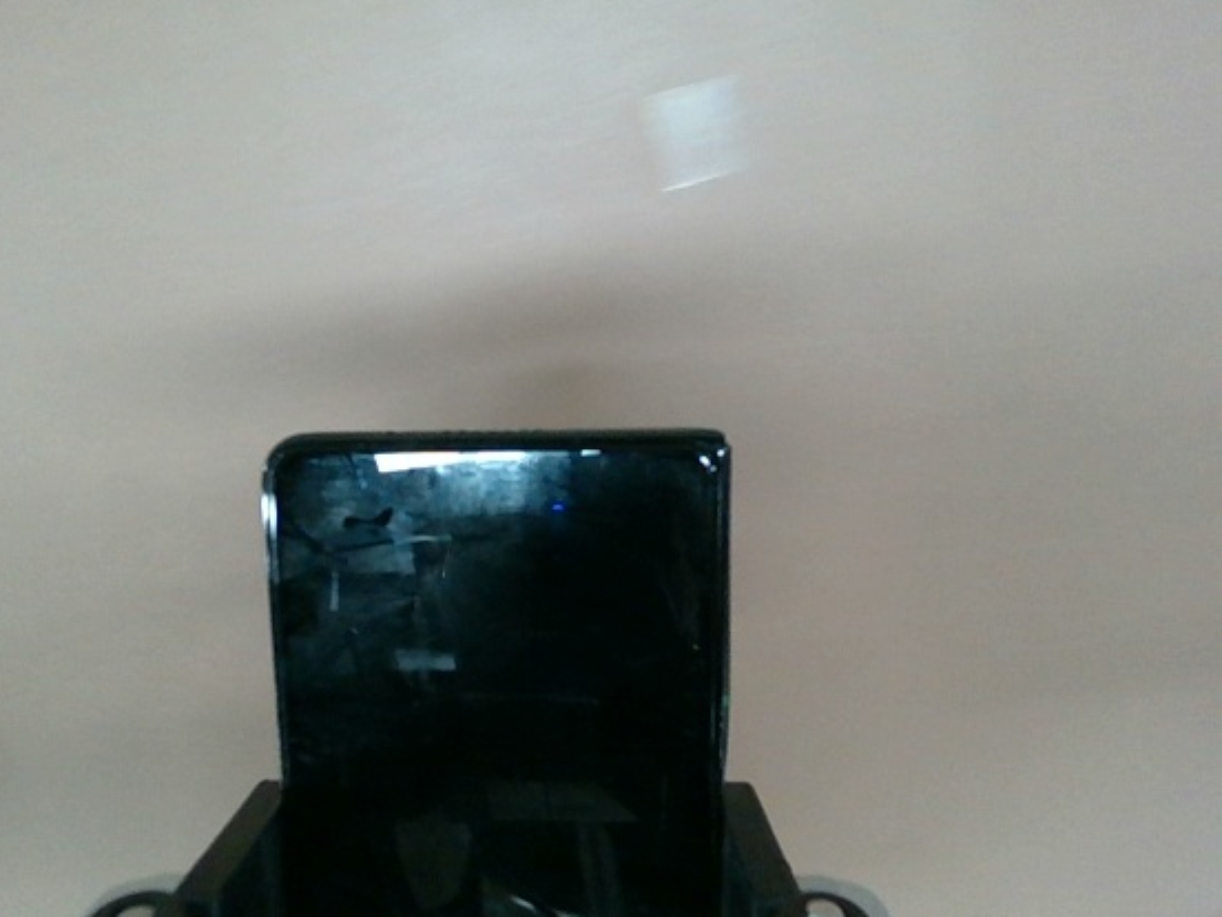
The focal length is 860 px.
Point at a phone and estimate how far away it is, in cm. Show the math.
Location: (499, 603)
Edges: (280, 720), (725, 720)
Size in the image = 725 − 280 = 445 px
Actual size ≈ 6.8 cm
Depth = focal length × actual size / size in the image = 860 × 6.8 / 445 = 13.1 cm
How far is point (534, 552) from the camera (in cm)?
12.6
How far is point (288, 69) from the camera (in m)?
0.27
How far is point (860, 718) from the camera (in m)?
0.35
